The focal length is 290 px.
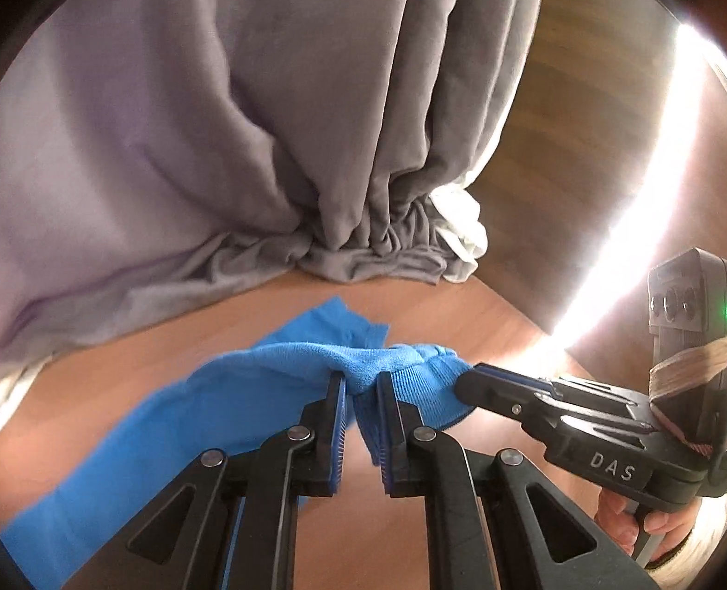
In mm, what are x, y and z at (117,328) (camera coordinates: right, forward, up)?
(-279, 230, -34)

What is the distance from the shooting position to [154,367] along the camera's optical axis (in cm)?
23.1

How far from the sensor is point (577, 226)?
0.333m

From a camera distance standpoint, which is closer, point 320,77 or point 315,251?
point 320,77

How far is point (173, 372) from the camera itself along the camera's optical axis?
0.235 meters

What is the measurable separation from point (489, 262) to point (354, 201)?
296mm

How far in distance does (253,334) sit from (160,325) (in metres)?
0.118

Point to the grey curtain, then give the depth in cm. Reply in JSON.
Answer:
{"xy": [271, 155], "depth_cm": 23.0}

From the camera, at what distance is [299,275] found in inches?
15.45

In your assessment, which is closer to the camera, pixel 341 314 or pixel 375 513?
pixel 375 513

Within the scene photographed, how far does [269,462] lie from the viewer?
62mm

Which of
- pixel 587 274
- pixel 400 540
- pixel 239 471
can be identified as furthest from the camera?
pixel 587 274

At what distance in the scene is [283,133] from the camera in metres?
0.224

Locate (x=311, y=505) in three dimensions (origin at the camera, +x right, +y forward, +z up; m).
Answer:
(-0.042, 0.180, -0.169)

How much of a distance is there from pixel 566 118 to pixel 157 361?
614 millimetres

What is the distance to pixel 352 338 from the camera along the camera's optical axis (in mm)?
315

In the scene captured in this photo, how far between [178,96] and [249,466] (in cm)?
25.0

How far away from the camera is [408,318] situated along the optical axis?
14.85 inches
